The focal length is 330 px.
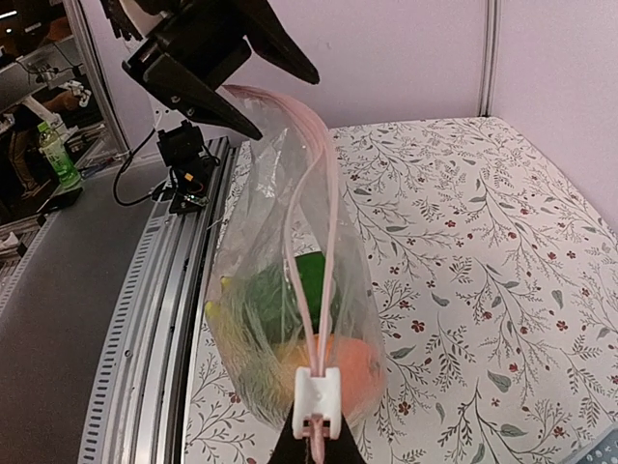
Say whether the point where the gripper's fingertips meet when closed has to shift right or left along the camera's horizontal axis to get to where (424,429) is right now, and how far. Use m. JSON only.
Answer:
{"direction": "right", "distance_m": 0.115}

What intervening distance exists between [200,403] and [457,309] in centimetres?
33.1

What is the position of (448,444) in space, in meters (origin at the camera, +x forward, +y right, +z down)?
(0.262, 0.139, 0.215)

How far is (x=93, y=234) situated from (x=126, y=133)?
0.34 m

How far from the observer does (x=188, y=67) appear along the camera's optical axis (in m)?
0.20

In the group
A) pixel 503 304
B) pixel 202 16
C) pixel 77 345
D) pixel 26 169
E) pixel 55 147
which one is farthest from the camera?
pixel 26 169

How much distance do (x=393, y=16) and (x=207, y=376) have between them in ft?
2.68

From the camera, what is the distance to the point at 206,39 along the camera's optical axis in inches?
7.22

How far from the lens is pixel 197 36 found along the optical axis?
0.17m

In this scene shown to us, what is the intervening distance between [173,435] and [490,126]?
902mm

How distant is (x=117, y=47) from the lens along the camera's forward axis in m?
0.63

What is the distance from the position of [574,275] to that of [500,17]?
65.8 cm

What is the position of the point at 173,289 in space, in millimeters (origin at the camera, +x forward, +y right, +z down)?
(464, -207, 91)

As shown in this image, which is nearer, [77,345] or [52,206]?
[77,345]

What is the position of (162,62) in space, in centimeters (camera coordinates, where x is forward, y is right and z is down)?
(16.7, -8.8, -10.0)

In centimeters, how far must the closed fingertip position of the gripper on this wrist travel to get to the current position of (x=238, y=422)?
27.8

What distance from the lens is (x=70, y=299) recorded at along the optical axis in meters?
0.47

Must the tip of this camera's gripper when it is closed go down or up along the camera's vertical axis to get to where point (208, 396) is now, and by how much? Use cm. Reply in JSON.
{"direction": "down", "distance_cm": 14.1}

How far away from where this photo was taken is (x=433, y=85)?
0.79 m

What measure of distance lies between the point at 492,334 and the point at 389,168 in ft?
1.26

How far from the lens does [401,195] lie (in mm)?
561

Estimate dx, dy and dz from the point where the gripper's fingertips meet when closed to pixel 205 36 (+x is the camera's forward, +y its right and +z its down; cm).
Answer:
(8.6, -6.9, -17.6)

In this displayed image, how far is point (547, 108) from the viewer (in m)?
0.57

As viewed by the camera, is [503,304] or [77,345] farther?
[77,345]

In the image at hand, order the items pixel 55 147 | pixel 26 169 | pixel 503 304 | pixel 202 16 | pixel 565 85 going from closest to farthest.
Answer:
pixel 202 16 → pixel 503 304 → pixel 565 85 → pixel 55 147 → pixel 26 169

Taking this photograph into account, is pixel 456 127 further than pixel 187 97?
Yes

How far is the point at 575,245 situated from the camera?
0.42m
